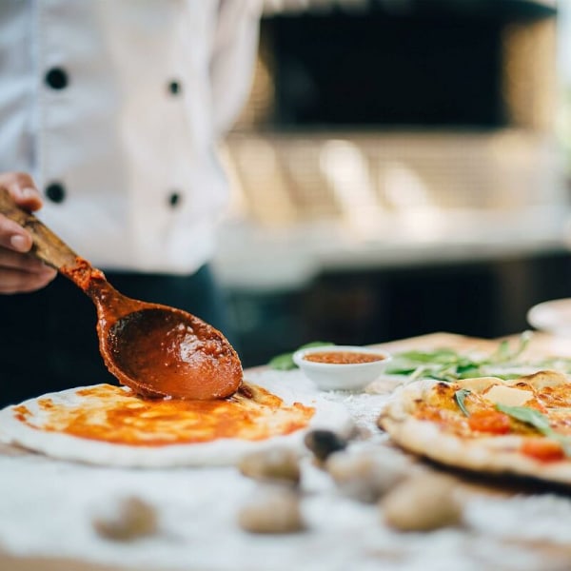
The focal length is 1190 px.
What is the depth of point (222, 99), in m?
1.524
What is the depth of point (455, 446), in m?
0.851
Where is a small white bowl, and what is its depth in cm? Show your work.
Position in the image: (342, 370)
Edges: (293, 361), (383, 368)
Span in the image = √((383 - 293)² + (368 - 361)²) = 90 px
Actual span ≈ 8.1 cm
Distance = focal length × actual span / span in the image = 1190 × 8.1 / 90 = 107.1 cm
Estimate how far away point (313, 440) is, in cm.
86.7
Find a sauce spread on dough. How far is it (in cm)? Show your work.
Position in the image: (167, 416)
Edges: (16, 416), (310, 419)
Span in the image = √((310 - 16)² + (419 - 416)²) = 294 px
Actual span ≈ 23.2 cm
Distance = focal length × actual span / span in the image = 1190 × 23.2 / 294 = 93.9 cm
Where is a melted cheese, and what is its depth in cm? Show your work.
Position in the image: (508, 395)
Edges: (484, 393), (533, 397)
Span in the image = √((533 - 484)² + (397 - 393)²) = 49 px
Actual span ≈ 3.9 cm
Distance = focal length × actual span / span in the image = 1190 × 3.9 / 49 = 94.7 cm
